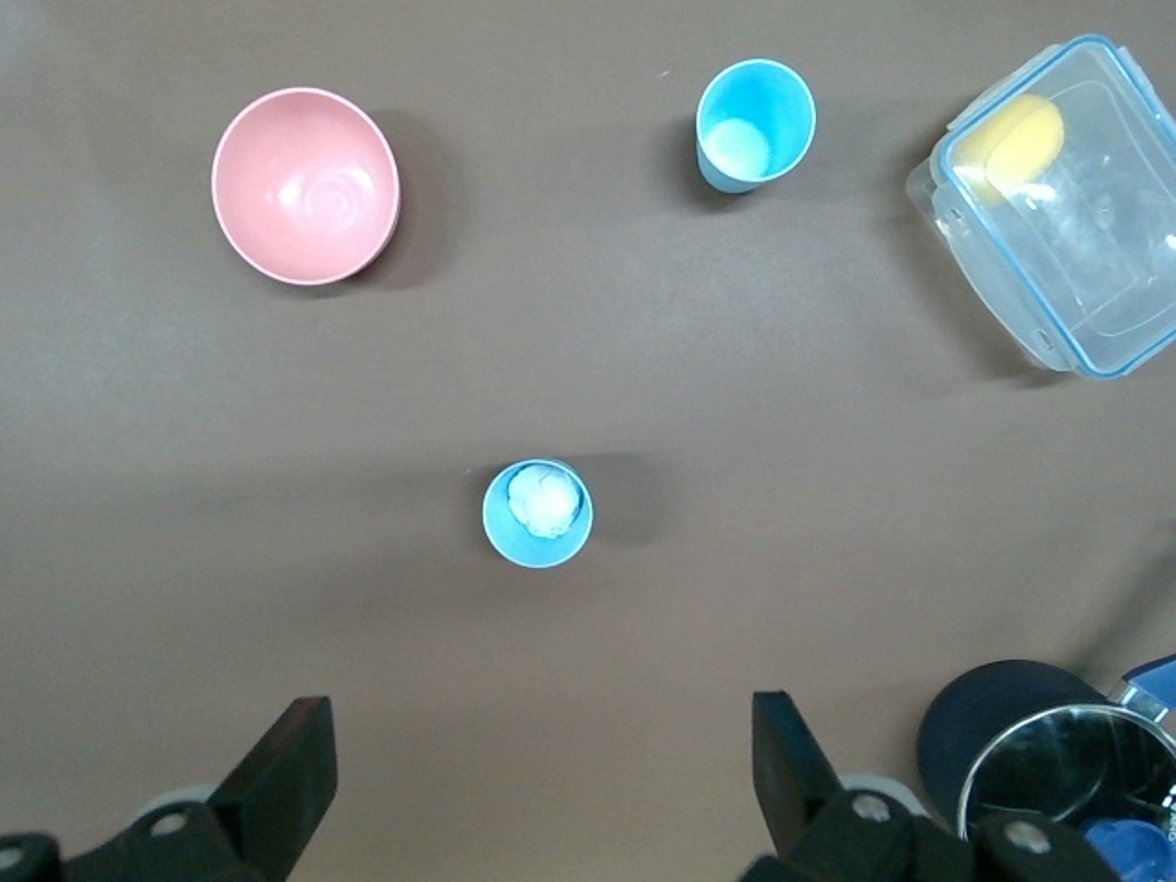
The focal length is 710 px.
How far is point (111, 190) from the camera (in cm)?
55.4
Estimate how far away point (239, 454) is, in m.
0.577
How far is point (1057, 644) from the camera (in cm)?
57.8
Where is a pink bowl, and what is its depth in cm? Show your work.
Position in the image: (304, 169)
Edges: (305, 89), (305, 283)
Size in pixels = 283 − 89 = 194 px
Real size ≈ 13.6 cm
Depth = focal length × real size / size in pixels = 710 × 13.6 / 194 = 49.8 cm
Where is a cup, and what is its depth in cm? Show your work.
Position in the image: (548, 550)
Edges: (484, 513), (592, 513)
Size in pixels = 592 − 484 = 108 px
Real size ≈ 8.4 cm
Depth = focal length × real size / size in pixels = 710 × 8.4 / 108 = 55.2 cm
